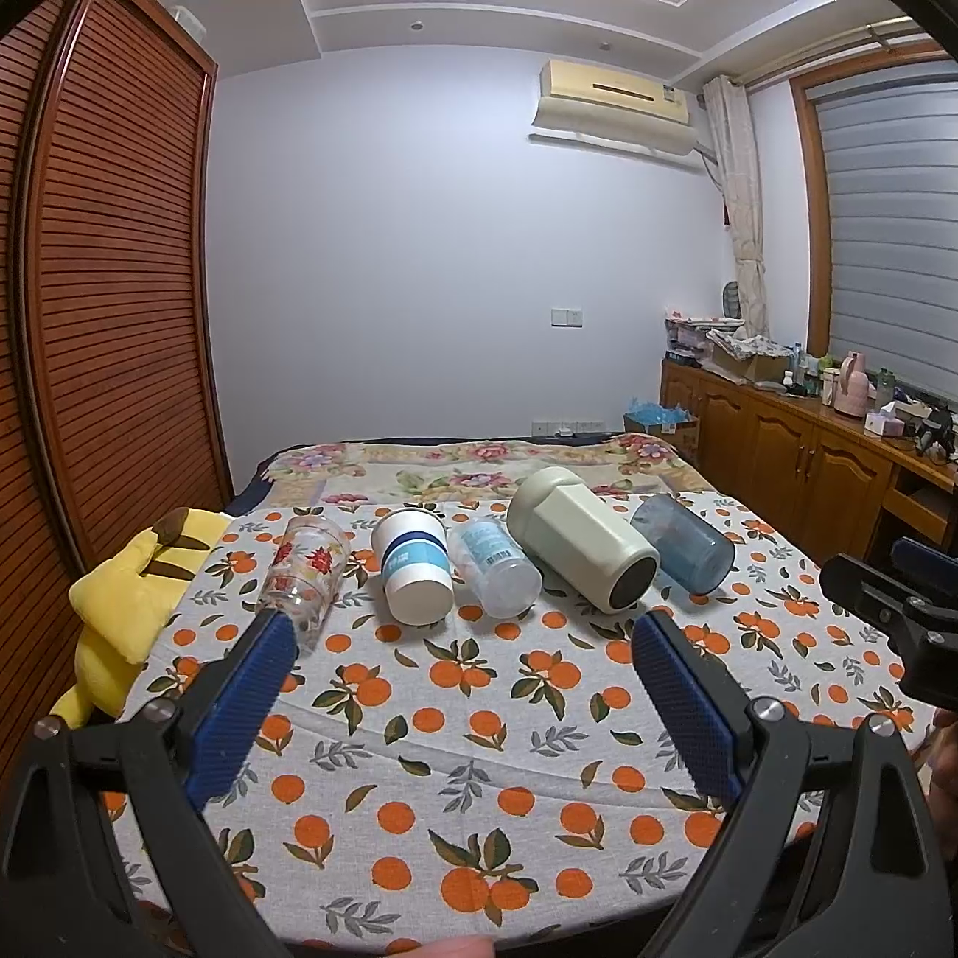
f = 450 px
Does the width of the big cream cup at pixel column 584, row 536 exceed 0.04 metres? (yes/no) Yes.
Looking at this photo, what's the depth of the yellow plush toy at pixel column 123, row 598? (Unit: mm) Approximately 449 millimetres.
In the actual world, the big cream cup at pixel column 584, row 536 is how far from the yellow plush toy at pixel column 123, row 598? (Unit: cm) Approximately 55.5 centimetres.
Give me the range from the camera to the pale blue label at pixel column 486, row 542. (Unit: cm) Approximately 37.7 centimetres.
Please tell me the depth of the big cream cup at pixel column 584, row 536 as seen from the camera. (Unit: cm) Approximately 36.6 centimetres.
